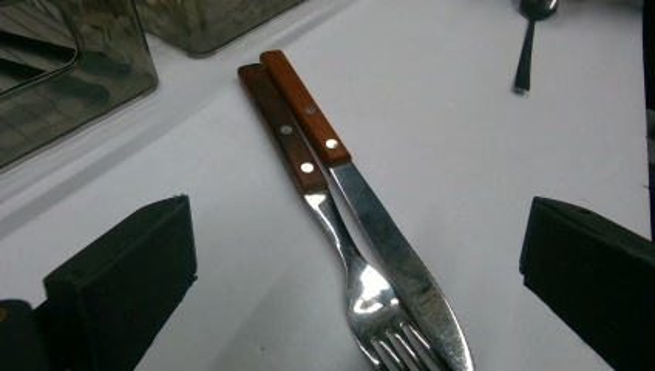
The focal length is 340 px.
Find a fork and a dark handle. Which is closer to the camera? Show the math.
Fork: at (394, 345), depth ≈ 11.7 cm
Dark handle: at (285, 135), depth ≈ 16.6 cm
Comparison: 11.7 < 16.6
Answer: fork
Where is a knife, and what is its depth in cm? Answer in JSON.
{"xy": [410, 277], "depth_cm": 13.0}
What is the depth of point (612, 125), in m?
0.22
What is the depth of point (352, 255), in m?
0.14
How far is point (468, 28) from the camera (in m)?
0.28
